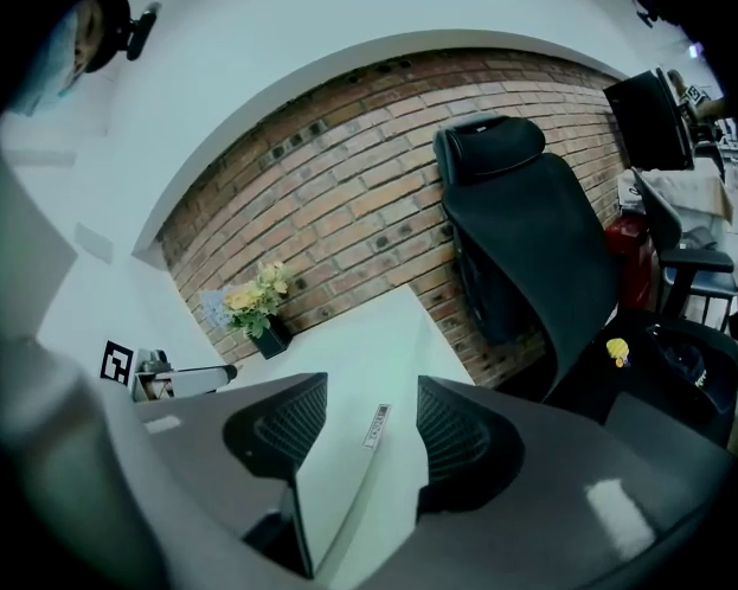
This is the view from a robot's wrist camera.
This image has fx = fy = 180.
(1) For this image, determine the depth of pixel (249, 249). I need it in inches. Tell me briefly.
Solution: Pixel (249, 249) sits about 20.4 inches away.
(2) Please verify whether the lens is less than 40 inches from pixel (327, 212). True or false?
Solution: true
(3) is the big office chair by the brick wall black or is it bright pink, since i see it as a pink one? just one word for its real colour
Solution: black
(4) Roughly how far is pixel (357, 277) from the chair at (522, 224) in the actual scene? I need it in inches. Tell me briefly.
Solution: The distance is about 17.4 inches.
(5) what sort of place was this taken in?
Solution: an indoor office or lab
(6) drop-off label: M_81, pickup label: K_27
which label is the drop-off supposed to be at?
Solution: the drop-off label is M_81.
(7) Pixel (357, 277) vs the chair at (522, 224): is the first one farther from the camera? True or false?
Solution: true
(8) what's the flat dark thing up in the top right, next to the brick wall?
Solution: a black monitor
